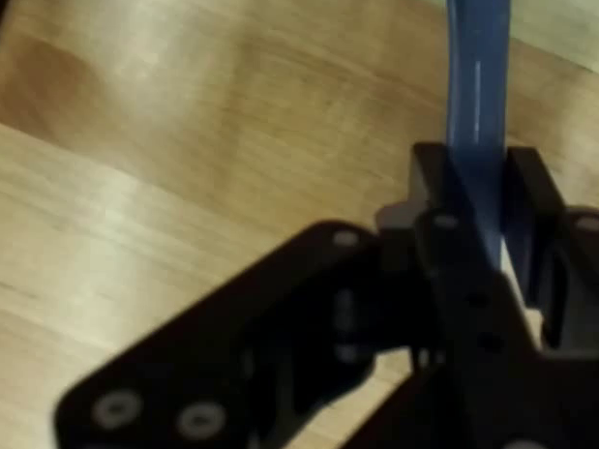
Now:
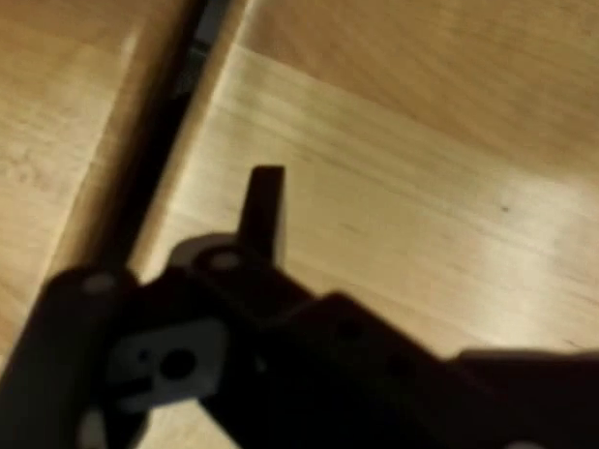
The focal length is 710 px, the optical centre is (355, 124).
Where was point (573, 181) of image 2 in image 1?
hidden
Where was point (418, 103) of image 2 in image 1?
[169, 173]
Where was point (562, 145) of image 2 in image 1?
[313, 213]
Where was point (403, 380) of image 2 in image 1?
on the gripper
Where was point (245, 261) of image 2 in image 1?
on the gripper
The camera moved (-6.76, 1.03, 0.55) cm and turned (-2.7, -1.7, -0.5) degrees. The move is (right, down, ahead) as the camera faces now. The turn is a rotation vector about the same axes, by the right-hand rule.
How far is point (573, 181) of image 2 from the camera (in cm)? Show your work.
In image 1: hidden, so can't triangulate
Estimated depth ≈ 21.1 cm
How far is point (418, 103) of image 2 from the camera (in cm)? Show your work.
In image 1: (169, 173)
Lens distortion: small
With the camera's turn undone = (169, 173) rotated by (2.7, 1.7, 0.5) degrees = (191, 138)
Shift in x = 191 − 418 = -227 px
Pixels from centre = 191 − 355 = -164 px
Depth = (focal length × move right − pixels from centre × move ahead) / shift = (710 × (-6.76) − (-164) × 0.55) / (-227) = (-4799.6 − (-90.2)) / (-227) = -4709.4 / (-227) = 20.7 cm
